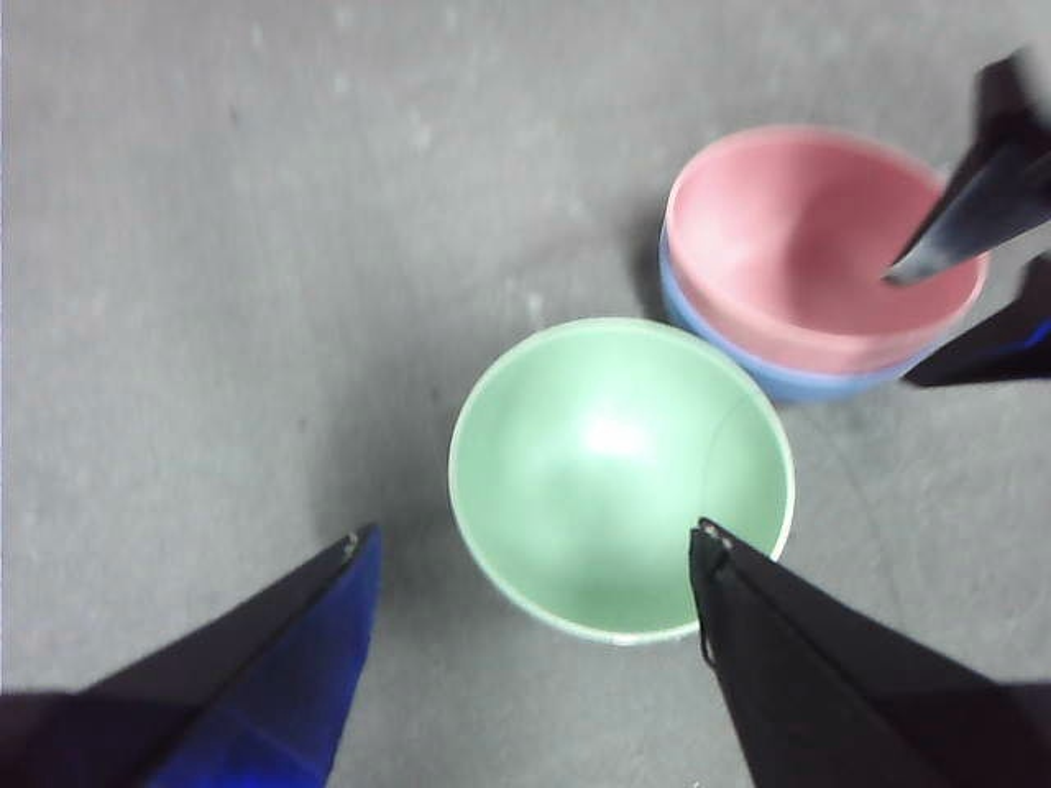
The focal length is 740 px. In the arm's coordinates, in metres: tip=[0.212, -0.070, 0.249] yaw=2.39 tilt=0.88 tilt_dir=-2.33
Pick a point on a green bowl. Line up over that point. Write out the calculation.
Green bowl: pixel (618, 470)
Where the gripper would land: (538, 719)
Gap right in the image ~ 0.043 m
Gap up in the image ~ 0.117 m
Image right, in the arm's axes = (cos(yaw), sin(yaw)) = (cos(2.39), sin(2.39)) = (-0.731, 0.683)
Image up, in the arm's axes = (-sin(yaw), cos(yaw)) = (-0.683, -0.731)
Move = gap right * image right + gap up * image up = 0.043 * (-0.731, 0.683) + 0.117 * (-0.683, -0.731) = (-0.111, -0.056) m
Goal = tip + move = (0.212, -0.070) + (-0.111, -0.056) = (0.101, -0.126) m
Distance to move = sqrt((-0.111)**2 + (-0.056)**2) = 0.124 m
Lined up before moving (within 0.02 m)? 0.124 >= 0.02, so no
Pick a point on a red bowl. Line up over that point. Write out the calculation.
Red bowl: pixel (813, 237)
Where the gripper would land: (538, 719)
Gap right in the image ~ 0.164 m
Gap up in the image ~ 0.256 m
Image right, in the arm's axes = (cos(yaw), sin(yaw)) = (cos(2.39), sin(2.39)) = (-0.731, 0.683)
Image up, in the arm's axes = (-sin(yaw), cos(yaw)) = (-0.683, -0.731)
Move = gap right * image right + gap up * image up = 0.164 * (-0.731, 0.683) + 0.256 * (-0.683, -0.731) = (-0.295, -0.075) m
Goal = tip + move = (0.212, -0.070) + (-0.295, -0.075) = (-0.083, -0.145) m
Distance to move = sqrt((-0.295)**2 + (-0.075)**2) = 0.304 m
Lined up before moving (within 0.02 m)? 0.304 >= 0.02, so no
